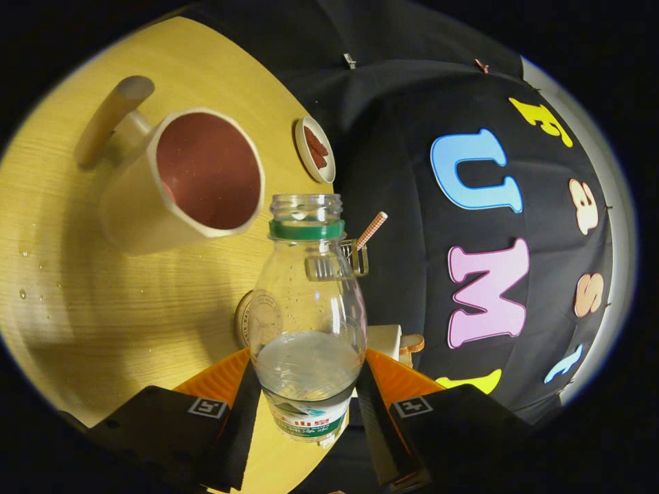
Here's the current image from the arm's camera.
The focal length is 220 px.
What is the distance between the camera and the surface at (272, 385)?
Around 0.088m.
What's the distance between the surface at (286, 201) and the surface at (325, 289)?
That's roughly 0.042m.
How far apart are the surface at (446, 172) and the surface at (272, 385) in real space, point to point?
They're about 0.716m apart.
